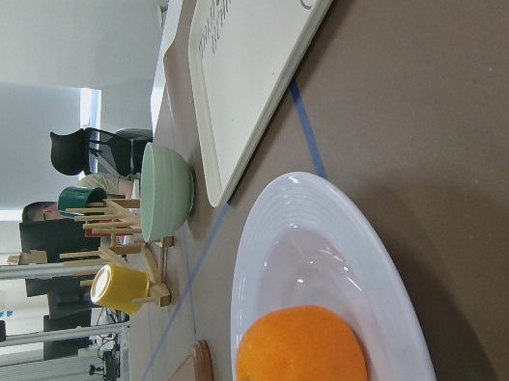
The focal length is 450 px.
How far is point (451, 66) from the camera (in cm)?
18.7
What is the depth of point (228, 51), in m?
0.467
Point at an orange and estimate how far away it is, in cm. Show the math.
Position in the image: (301, 346)
Endpoints: (239, 347), (360, 347)
Size in the image = 360 − 239 = 121 px
Actual size ≈ 5.7 cm
Distance = focal length × actual size / size in the image = 450 × 5.7 / 121 = 21.2 cm
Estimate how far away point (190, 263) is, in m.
0.609
